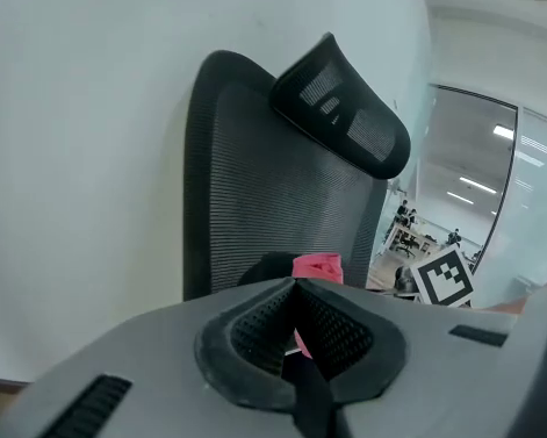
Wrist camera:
Need depth of the backrest @ (268, 199) from the camera. [cm] ~27.0 cm
Tell me the distance between the pink cloth @ (318, 268) and the backrest @ (268, 199). [cm] ~12.6 cm
What's the camera depth reading for the pink cloth @ (318, 268) (cm)? ~23.0 cm
Is it the case that the surface at (228, 98) lies farther from the camera than the surface at (425, 179)? no
I'd like to know which is nearer the camera: the surface at (418, 270) or the surface at (242, 310). the surface at (242, 310)
camera to the surface at (186, 51) distance pls
[cm] ~16.8 cm
Camera distance of the surface at (326, 50) (cm)? ~16.1 cm
